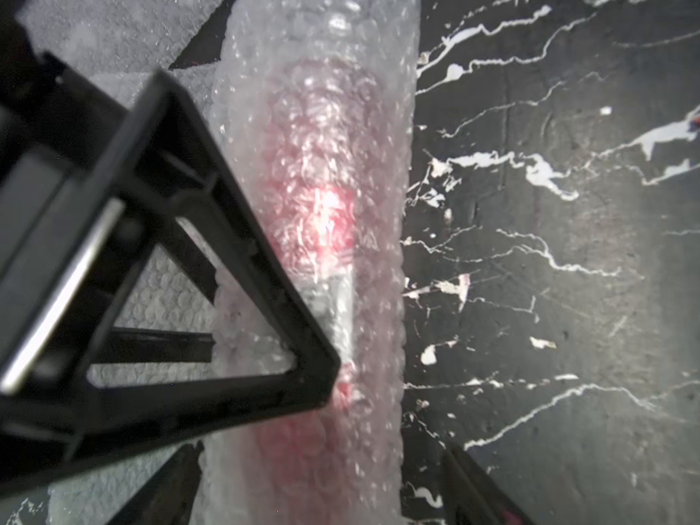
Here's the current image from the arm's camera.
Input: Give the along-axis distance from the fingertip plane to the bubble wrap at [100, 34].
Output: Approximately 22.1 cm.
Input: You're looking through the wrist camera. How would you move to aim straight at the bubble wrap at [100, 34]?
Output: Left: 16.0 cm, then up: 13.2 cm.
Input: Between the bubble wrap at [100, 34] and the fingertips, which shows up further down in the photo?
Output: The fingertips.
